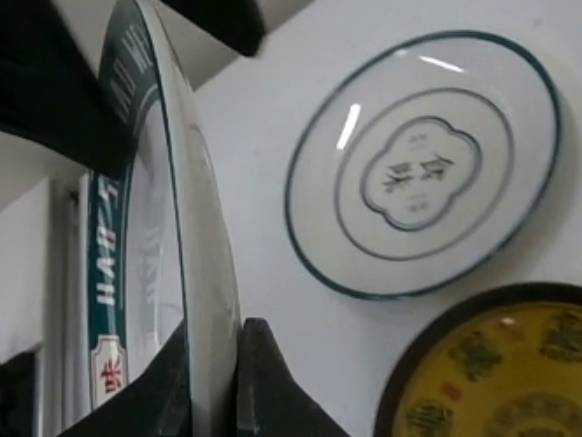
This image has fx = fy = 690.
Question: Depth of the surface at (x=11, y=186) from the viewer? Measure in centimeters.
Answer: Approx. 71 centimeters.

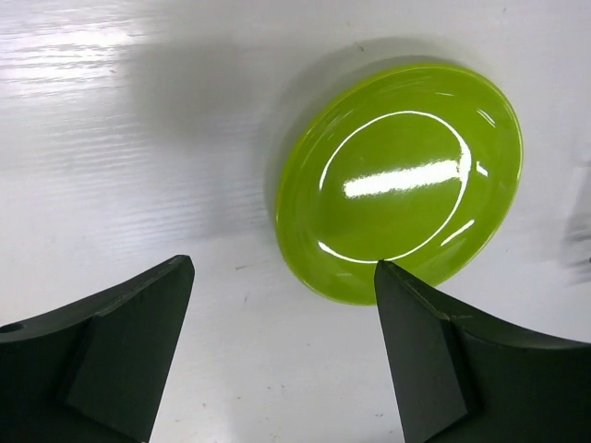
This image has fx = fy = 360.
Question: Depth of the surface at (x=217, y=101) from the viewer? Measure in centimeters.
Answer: Approx. 17 centimeters.

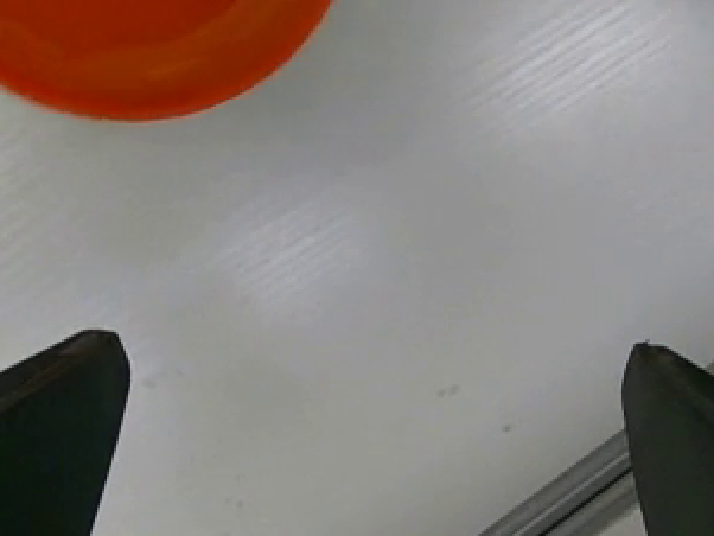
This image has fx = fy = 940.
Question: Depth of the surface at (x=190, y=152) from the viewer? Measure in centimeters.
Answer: Approx. 34 centimeters.

